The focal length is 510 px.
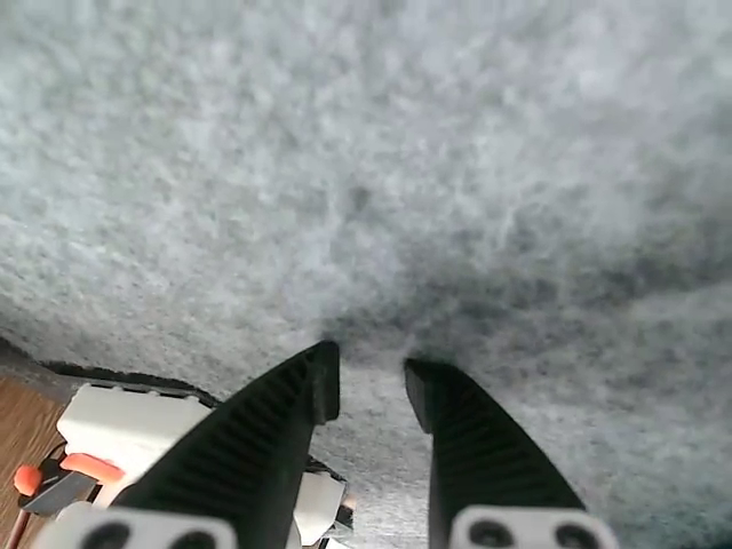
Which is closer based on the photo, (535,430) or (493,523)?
(493,523)

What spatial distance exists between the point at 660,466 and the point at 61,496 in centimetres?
20.9

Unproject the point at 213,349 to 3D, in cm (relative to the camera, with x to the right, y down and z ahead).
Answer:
(-4.3, 1.9, 13.5)

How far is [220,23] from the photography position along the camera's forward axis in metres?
0.06

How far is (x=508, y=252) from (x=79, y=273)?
0.10 metres

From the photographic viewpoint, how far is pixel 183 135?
7.6cm

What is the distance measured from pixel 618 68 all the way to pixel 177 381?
0.490ft

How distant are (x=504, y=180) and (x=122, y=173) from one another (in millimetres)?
63

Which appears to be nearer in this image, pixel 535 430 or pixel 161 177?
pixel 161 177

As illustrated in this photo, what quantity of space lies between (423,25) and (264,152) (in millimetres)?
31

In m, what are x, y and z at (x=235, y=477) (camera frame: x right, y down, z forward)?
(-0.023, 0.033, 0.086)

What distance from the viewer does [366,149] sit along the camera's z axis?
0.07 m

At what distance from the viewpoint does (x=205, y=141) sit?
0.250ft

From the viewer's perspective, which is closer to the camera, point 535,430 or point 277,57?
point 277,57

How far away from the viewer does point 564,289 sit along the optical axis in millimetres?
79

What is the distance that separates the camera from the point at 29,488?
7.88 inches

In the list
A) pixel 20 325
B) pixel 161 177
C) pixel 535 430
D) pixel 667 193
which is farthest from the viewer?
pixel 20 325

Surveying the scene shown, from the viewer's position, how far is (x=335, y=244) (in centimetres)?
8.6

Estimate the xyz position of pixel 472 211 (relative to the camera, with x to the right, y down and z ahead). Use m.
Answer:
(0.013, -0.009, 0.072)

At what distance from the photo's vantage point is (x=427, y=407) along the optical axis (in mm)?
102

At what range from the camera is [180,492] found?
0.08 meters

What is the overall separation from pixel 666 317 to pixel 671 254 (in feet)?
0.05

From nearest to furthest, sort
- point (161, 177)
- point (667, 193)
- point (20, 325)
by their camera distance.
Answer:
point (667, 193) < point (161, 177) < point (20, 325)
